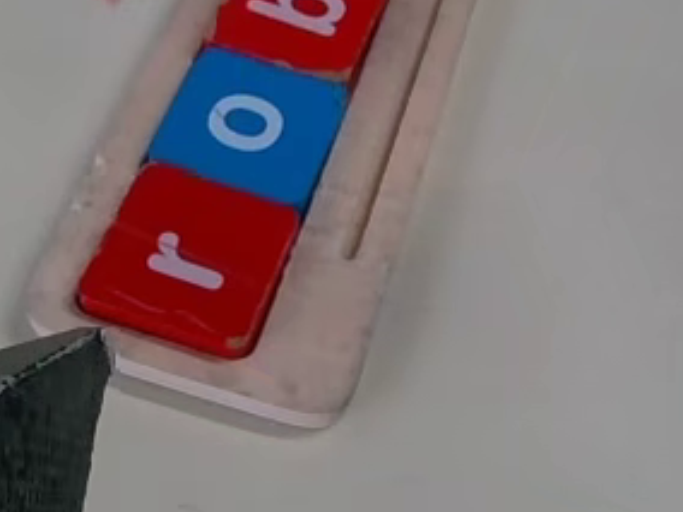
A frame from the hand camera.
Depth reading at point (32, 39)? Give it in inches. Digits only.
Answer: 7.6
Which is nearer to us in this shot, point (597, 13) or point (143, 268)?
Answer: point (143, 268)
Work out how far point (229, 87) is from the camera's viewpoint. Give it in inches. Digits only.
Answer: 7.3
point (68, 344) further than 2 in from cam
Reply YES or NO.
Answer: YES
Say how far point (284, 503) is from point (229, 87). Give it in inches. Digits only.
Answer: 3.2
